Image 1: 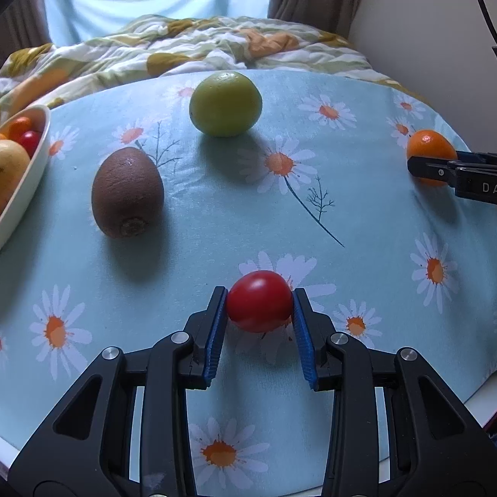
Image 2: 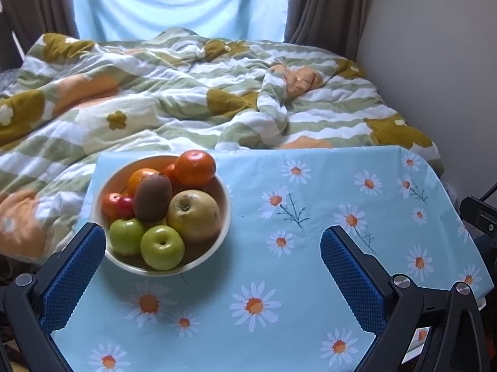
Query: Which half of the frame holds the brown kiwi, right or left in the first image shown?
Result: left
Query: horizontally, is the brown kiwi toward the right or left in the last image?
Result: left
